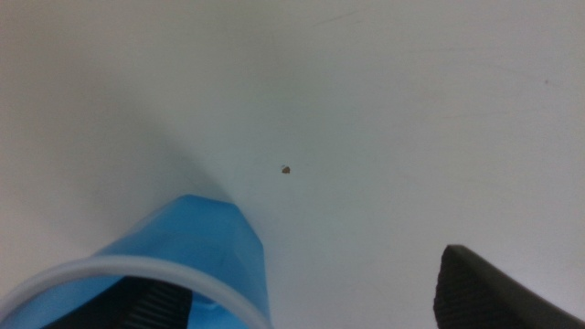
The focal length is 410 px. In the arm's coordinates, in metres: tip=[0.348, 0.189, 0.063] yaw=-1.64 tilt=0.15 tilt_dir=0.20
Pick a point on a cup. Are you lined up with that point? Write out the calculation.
Cup: pixel (196, 247)
Where the gripper would land: (314, 219)
Error right in the image ≈ -0.041 m
Error up in the image ≈ -0.003 m
Image right, in the arm's axes = (cos(yaw), sin(yaw)) = (cos(-1.64), sin(-1.64)) = (-0.069, -0.998)
Image up, in the arm's axes = (-sin(yaw), cos(yaw)) = (0.998, -0.069)
Move = error right · image right + error up · image up = -0.041 · (-0.069, -0.998) + (-0.003) · (0.998, -0.069) = (0.000, 0.041) m
Goal = tip + move = (0.348, 0.189) + (0.000, 0.041) = (0.348, 0.230) m
Distance to move = √(0.000² + 0.041²) = 0.041 m
Lined up (within 0.02 m)? 0.041 ≥ 0.02, so no
